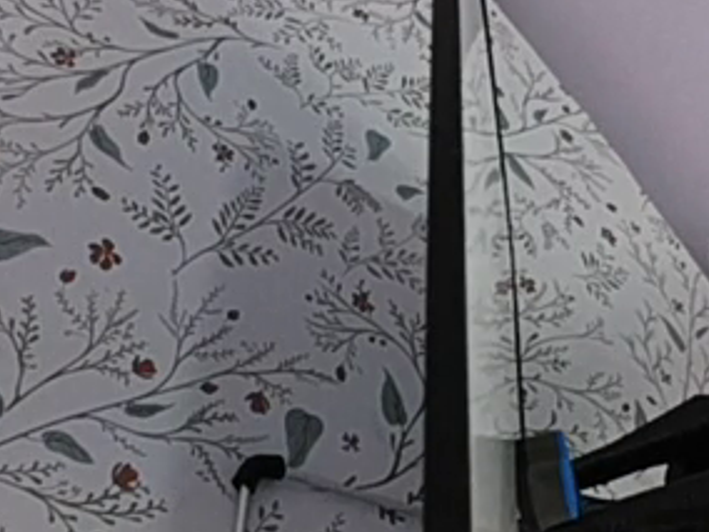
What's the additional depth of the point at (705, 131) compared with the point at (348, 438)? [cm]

31.0cm farther.

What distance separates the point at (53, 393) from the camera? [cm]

It's about 33.7cm away.

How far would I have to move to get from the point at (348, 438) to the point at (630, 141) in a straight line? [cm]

About 49.1cm apart.

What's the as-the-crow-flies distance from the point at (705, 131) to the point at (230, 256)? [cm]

roughly 48.3cm

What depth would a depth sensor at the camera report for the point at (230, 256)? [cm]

Roughly 43.0cm.

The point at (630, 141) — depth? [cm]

It's about 76.5cm away.

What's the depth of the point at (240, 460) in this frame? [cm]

Approximately 36.5cm.

